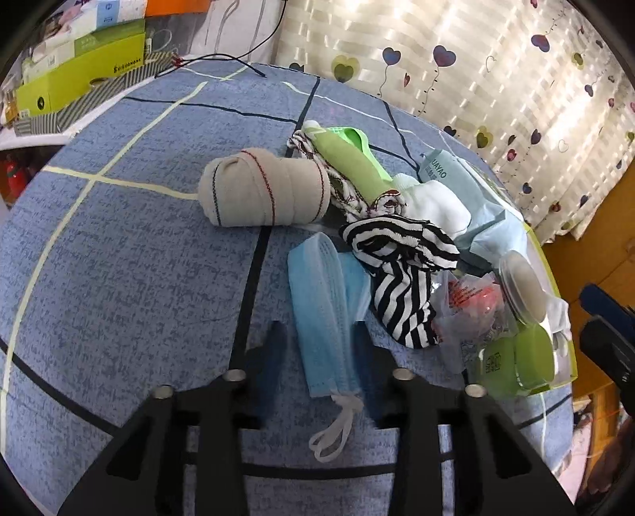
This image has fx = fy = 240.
1. Let me know the depth of the point at column 159, row 316. In centimeters, please.
10.9 cm
2. Let me know the depth of the point at column 214, row 173. In centimeters, please.
12.3 cm
3. Let me know the depth of the point at column 184, row 116. In centimeters, please.
20.8 cm
4. Let me know the depth of the point at column 231, row 118. In centimeters, please.
22.8 cm
5. Let me know the depth of the point at column 410, row 355. In centimeters, please.
14.5 cm
6. Let me know the depth of the point at column 173, row 110. In centimeters, please.
21.0 cm
7. What's the camera depth reading for the point at column 478, row 137, in centimeters?
56.2 cm
